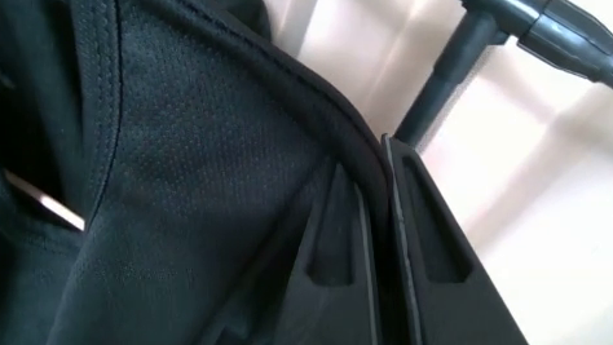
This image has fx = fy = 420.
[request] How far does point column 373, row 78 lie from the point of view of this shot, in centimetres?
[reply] About 51.9 cm from the camera.
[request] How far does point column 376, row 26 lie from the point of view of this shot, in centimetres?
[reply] About 48.1 cm from the camera.
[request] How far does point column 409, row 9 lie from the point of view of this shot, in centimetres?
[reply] About 45.4 cm from the camera.
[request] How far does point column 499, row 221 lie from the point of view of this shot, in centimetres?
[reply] About 55.3 cm from the camera.
